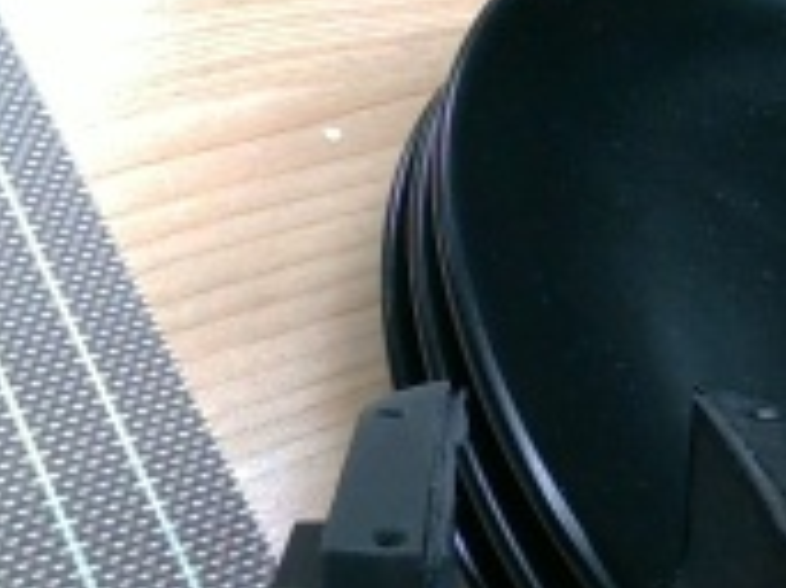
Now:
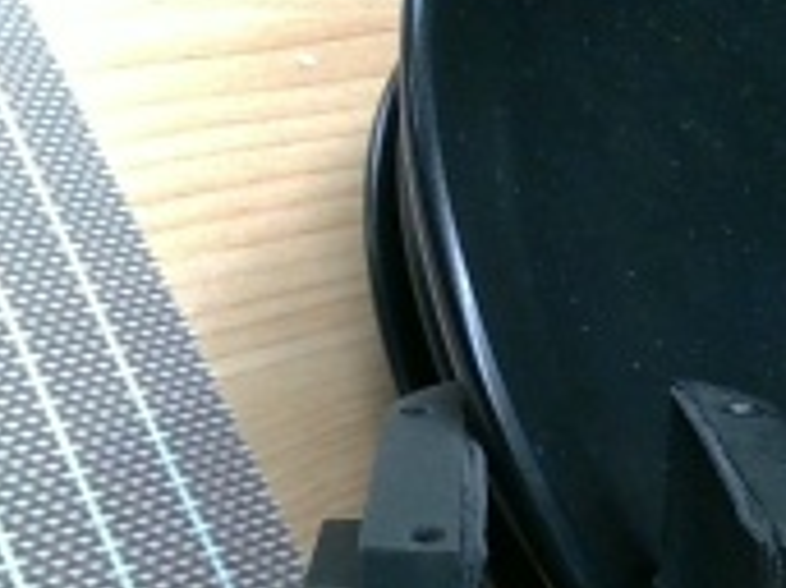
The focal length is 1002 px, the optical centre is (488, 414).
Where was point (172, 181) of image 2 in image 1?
[193, 275]
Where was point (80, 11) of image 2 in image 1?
[101, 115]
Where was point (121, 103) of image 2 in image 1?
[142, 202]
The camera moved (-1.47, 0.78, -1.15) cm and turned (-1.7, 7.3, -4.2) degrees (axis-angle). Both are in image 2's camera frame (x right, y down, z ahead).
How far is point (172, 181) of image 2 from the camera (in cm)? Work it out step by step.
In image 1: (193, 275)
Lens distortion: small
Without the rotation = (193, 275) rotated by (1.7, -7.3, 4.2) degrees = (59, 210)
Shift in x = 59 − 172 = -113 px
Pixels from centre = 59 − 488 = -429 px
Depth = (focal length × move right − pixels from centre × move ahead) / shift = (1002 × (-1.47) − (-429) × (-1.15)) / (-113) = (-1472.94 − 493.35) / (-113) = -1966.29 / (-113) = 17.4 cm
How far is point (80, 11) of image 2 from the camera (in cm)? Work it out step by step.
In image 1: (101, 115)
Lens distortion: small
Without the rotation = (101, 115) rotated by (1.7, -7.3, 4.2) degrees = (-33, 29)
Shift in x = -33 − 80 = -113 px
Pixels from centre = -33 − 488 = -521 px
Depth = (focal length × move right − pixels from centre × move ahead) / shift = (1002 × (-1.47) − (-521) × (-1.15)) / (-113) = (-1472.94 − 599.15) / (-113) = -2072.09 / (-113) = 18.3 cm
